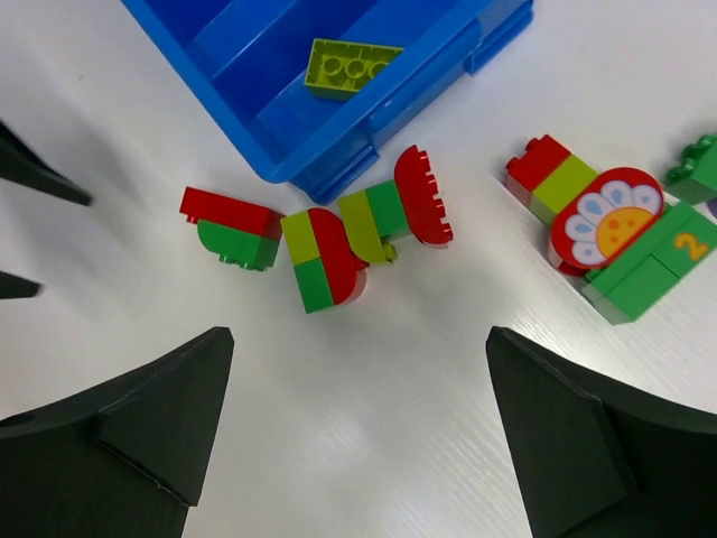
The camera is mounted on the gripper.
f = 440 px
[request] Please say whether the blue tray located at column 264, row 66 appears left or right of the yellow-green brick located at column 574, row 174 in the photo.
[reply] Left.
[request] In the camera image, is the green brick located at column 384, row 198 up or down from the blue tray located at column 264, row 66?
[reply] Down.
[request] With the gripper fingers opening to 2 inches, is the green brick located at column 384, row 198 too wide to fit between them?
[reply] No.
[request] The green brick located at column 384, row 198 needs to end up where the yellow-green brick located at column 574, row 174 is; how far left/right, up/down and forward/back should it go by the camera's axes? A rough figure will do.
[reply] 4 inches right / 0 inches up / 1 inch back.
